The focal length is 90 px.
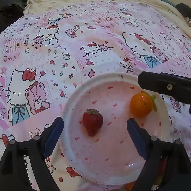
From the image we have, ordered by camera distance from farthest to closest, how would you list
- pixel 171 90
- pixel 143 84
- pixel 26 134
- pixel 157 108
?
pixel 157 108
pixel 26 134
pixel 143 84
pixel 171 90

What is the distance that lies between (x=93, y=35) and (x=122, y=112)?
21.4 centimetres

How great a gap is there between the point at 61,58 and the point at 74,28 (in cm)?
13.8

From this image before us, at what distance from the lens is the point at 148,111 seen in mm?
143

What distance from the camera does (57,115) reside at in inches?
5.64

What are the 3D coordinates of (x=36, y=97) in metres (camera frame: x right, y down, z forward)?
(-0.106, 0.004, 0.148)

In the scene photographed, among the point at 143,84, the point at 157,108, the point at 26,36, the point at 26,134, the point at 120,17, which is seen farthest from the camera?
the point at 120,17

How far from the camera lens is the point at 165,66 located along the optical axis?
19.4 centimetres

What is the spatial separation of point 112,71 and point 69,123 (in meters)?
0.126

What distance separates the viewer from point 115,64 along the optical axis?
0.189m

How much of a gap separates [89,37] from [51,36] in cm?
11.7

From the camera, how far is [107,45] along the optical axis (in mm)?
213

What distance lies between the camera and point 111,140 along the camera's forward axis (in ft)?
0.491

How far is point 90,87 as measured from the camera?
16.3cm

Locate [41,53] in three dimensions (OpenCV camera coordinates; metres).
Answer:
(-0.135, -0.105, 0.194)

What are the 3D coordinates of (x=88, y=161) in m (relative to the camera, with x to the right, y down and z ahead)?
(-0.010, 0.107, 0.125)

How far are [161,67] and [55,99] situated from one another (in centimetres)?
25.4

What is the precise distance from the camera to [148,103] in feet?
0.466

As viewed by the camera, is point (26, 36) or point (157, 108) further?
point (26, 36)

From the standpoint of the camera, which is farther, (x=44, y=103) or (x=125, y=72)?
(x=125, y=72)

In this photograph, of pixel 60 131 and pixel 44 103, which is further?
pixel 44 103

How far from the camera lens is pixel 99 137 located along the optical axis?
0.151 metres

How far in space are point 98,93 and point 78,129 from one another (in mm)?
71
